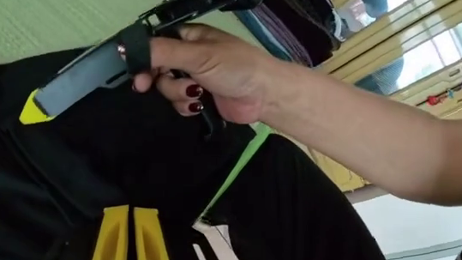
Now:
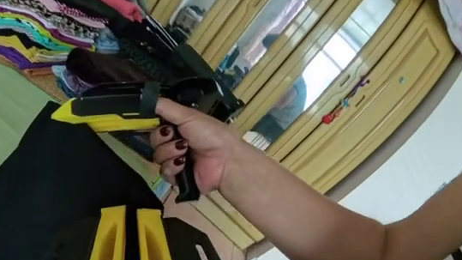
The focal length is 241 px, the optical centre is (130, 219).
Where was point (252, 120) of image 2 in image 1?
[362, 72]
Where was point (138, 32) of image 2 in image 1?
out of view
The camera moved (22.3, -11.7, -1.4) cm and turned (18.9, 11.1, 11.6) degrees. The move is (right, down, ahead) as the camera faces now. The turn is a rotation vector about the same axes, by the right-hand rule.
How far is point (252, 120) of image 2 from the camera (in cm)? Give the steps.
Match in image 1: (362, 72)
Lens distortion: too large to triangulate
Depth by eye ~ 146.2 cm
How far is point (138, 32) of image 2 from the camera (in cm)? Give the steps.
Match in image 1: out of view, so can't triangulate
Depth by eye ~ 97.8 cm
